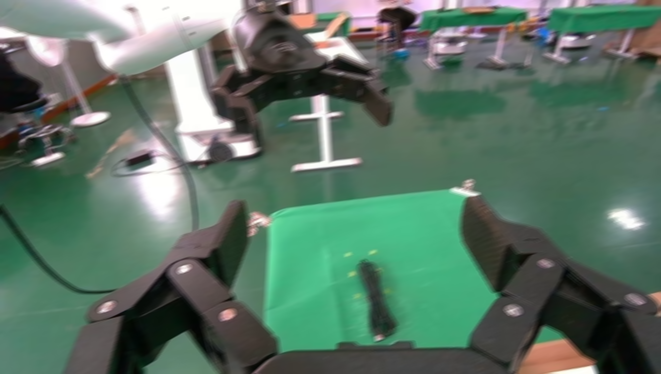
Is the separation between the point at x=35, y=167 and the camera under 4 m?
Yes
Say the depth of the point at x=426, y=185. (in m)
About 2.08 m
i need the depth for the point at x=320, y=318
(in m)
About 0.66 m
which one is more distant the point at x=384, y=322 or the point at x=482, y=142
The point at x=482, y=142
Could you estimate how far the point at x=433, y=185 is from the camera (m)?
About 2.07 m
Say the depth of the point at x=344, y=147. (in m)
About 2.51 m
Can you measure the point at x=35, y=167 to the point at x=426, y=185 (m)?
About 2.86 m
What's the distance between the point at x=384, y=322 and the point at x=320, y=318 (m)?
About 0.12 m
